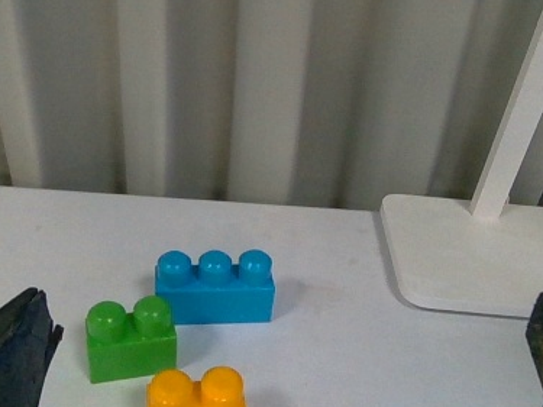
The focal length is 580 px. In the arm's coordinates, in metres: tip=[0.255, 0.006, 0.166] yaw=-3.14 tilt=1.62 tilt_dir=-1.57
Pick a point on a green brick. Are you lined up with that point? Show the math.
Green brick: at (131, 341)
Going straight down, the gripper lands: below the image
Error right in the image ≈ -0.075 m
Error up in the image ≈ 0.241 m
Image right, in the arm's axes = (cos(yaw), sin(yaw)) = (cos(-3.14), sin(-3.14)) = (-1.000, -0.002)
Image up, in the arm's axes = (-sin(yaw), cos(yaw)) = (0.002, -1.000)
Move = error right × image right + error up × image up = -0.075 × (-1.000, -0.002) + 0.241 × (0.002, -1.000) = (0.075, -0.241) m
Goal = tip + move = (0.255, 0.006) + (0.075, -0.241) = (0.330, -0.235) m
Distance to move = √(0.075² + (-0.241)²) = 0.252 m
Lined up (within 0.02 m)? 0.252 ≥ 0.02, so no
